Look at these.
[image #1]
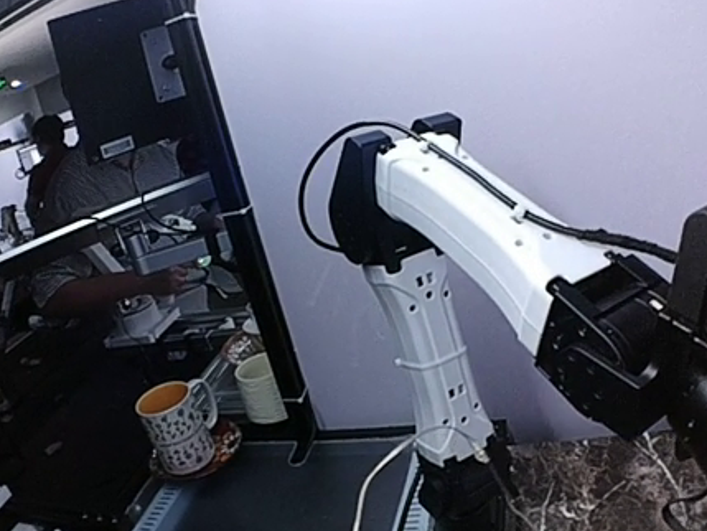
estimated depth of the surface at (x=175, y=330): 128 centimeters.
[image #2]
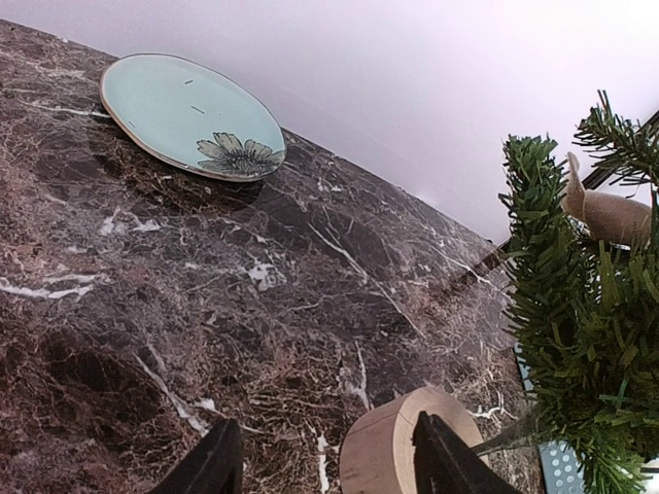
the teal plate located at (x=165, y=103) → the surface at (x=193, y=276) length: 19 centimeters.
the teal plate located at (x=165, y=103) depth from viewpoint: 30 centimeters.
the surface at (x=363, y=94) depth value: 46 centimeters.
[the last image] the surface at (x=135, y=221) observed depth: 22 centimeters.
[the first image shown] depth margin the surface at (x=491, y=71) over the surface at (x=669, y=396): 36 centimeters.
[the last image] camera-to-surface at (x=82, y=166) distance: 21 centimeters.
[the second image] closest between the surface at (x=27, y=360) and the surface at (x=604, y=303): The surface at (x=604, y=303).
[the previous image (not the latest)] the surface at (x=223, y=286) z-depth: 145 centimeters.
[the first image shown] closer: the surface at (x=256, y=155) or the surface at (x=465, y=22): The surface at (x=465, y=22).
